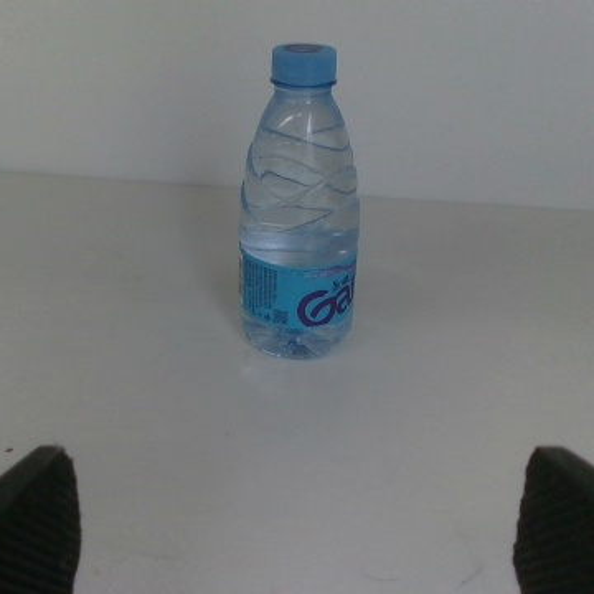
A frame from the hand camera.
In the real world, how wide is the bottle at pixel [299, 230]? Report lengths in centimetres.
6.1 centimetres.
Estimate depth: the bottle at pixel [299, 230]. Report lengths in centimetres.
38.2 centimetres.
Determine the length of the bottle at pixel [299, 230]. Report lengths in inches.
6.6 inches.
